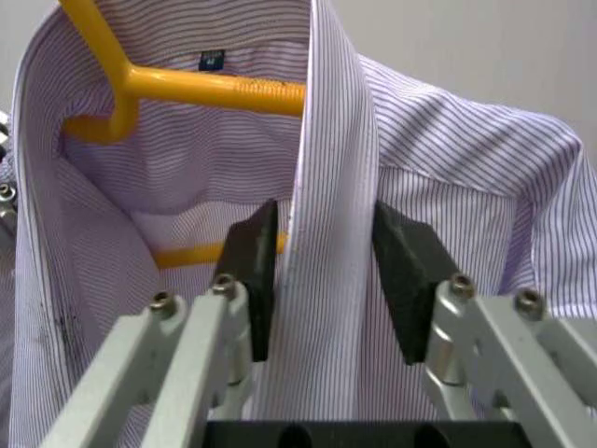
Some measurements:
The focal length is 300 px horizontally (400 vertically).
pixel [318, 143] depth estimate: 12.8 centimetres.
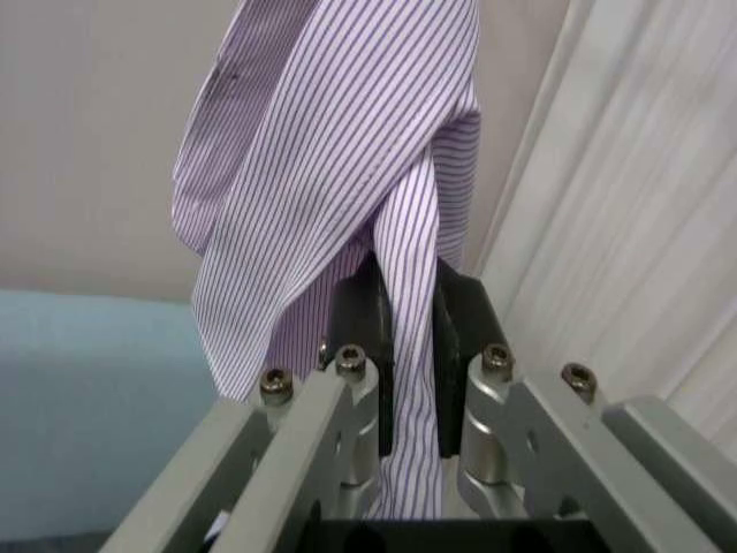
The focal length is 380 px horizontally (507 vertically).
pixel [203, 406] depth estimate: 69.0 centimetres.
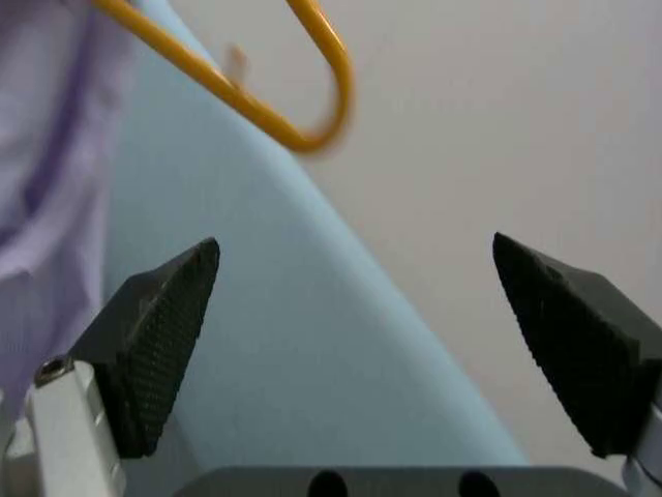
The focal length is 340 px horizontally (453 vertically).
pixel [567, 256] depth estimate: 49.4 centimetres.
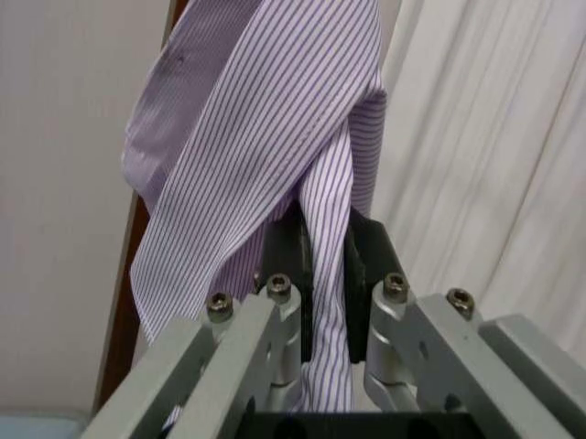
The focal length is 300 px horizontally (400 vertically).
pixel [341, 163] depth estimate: 11.9 centimetres.
